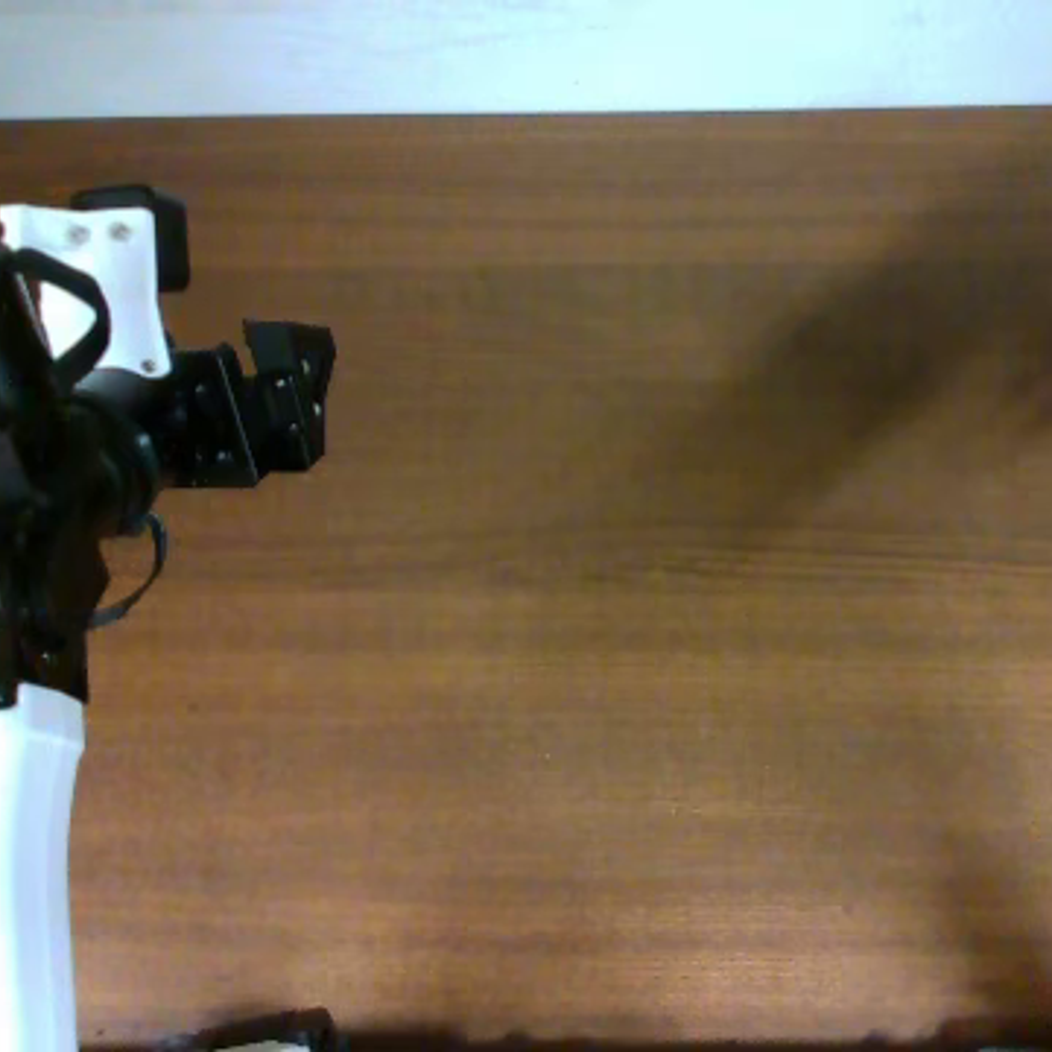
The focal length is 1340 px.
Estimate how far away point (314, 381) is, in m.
0.64
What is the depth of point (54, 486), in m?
0.50
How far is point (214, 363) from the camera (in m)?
0.56
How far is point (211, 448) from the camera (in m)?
0.58
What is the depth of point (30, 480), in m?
0.47
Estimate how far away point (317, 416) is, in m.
0.62
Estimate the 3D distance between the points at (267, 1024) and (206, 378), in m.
0.35
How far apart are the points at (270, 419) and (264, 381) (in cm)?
1.8
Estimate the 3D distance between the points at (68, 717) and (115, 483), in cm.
11.5
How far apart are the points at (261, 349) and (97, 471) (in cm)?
9.6
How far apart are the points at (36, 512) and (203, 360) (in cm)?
13.0
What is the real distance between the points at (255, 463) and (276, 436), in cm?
1.9
